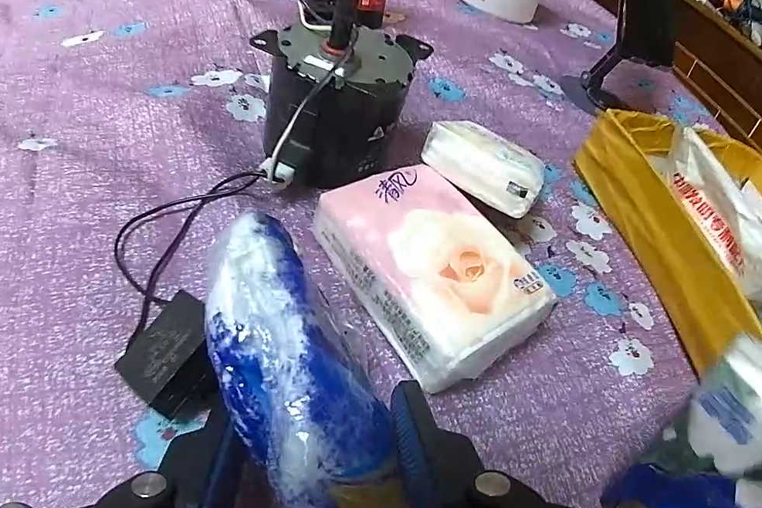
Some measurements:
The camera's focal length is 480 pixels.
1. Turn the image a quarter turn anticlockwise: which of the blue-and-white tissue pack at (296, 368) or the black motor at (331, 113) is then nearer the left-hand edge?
The black motor
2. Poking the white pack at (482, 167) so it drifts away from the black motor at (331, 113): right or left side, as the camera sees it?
Left
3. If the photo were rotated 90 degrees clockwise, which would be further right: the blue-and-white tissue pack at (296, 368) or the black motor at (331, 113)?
The black motor
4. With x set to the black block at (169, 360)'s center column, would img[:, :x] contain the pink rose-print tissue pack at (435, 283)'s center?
No
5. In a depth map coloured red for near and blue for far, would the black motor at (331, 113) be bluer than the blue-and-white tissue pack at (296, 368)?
Yes
